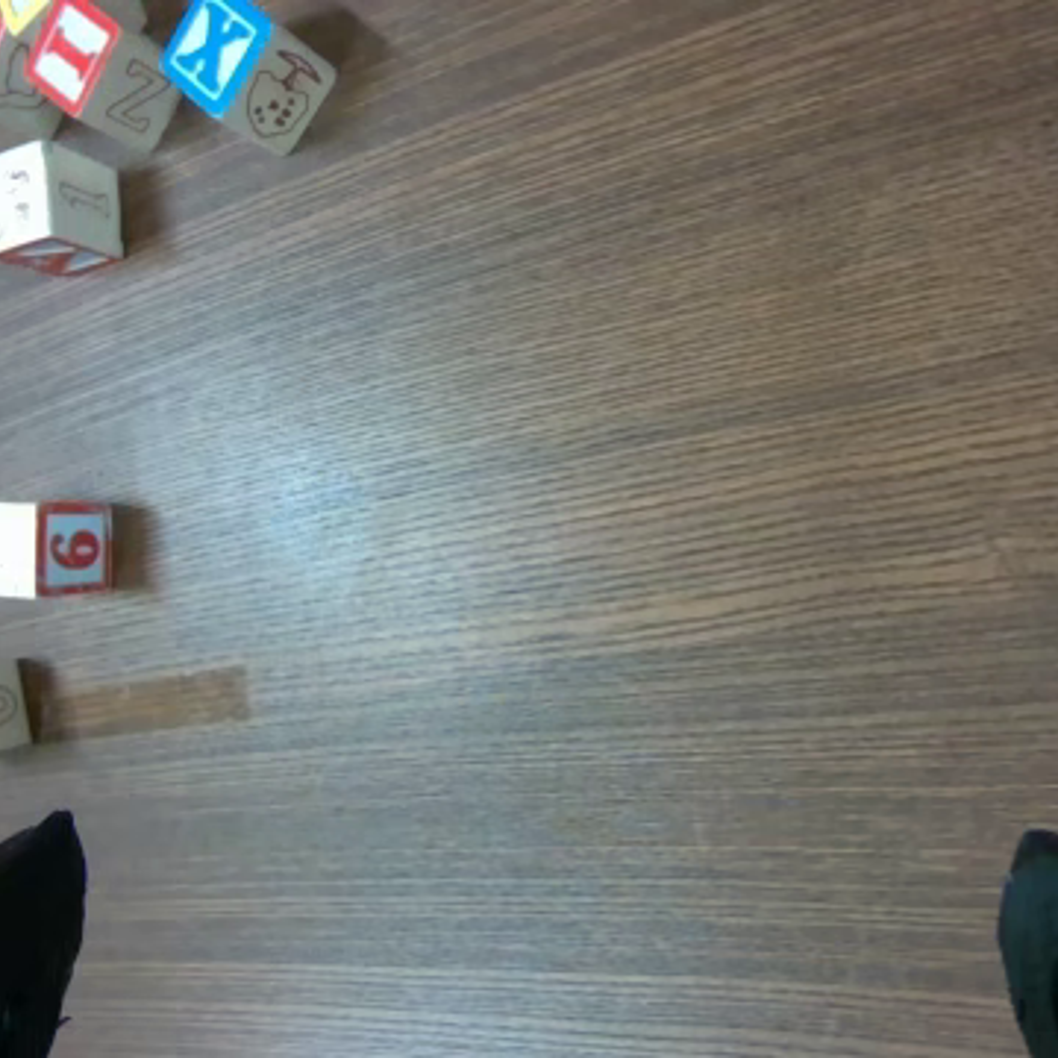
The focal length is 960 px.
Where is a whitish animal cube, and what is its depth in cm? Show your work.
Location: (45, 189)
Opposite edges: (43, 141), (56, 276)
Size in the image = √((56 − 43)² + (276 − 141)²) = 136 px
True size ≈ 4.3 cm
Distance from the camera = focal length × true size ÷ size in the image = 960 × 4.3 ÷ 136 = 30.4 cm
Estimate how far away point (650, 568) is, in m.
0.24
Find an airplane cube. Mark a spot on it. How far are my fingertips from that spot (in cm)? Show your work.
Where the fingertips would meet: pixel (541, 877), depth ≈ 9.5 cm
Airplane cube: pixel (39, 542), depth ≈ 28.8 cm
Forward = object depth − fingertip depth = 28.8 − 9.5 = 19.3 cm
Right of the fingertips ≈ -15.3 cm
Down from the fingertips ≈ -3.0 cm
Total distance = √(forward² + right² + down²) = √(19.3² + (-15.3)² + (-3.0)²) = 24.8 cm
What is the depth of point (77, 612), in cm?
32.0
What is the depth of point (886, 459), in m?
0.22
